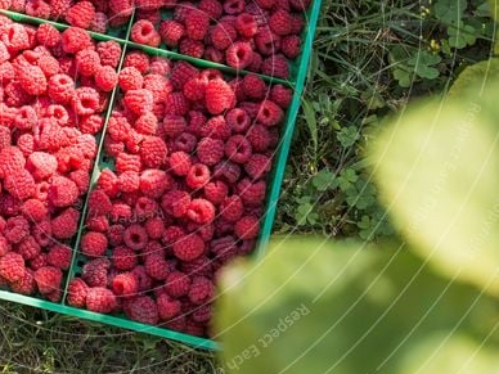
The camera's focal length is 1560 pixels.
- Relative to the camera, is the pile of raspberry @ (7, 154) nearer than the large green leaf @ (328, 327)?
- no
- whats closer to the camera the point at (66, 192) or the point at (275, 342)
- the point at (275, 342)
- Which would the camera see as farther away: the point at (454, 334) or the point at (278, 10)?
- the point at (278, 10)
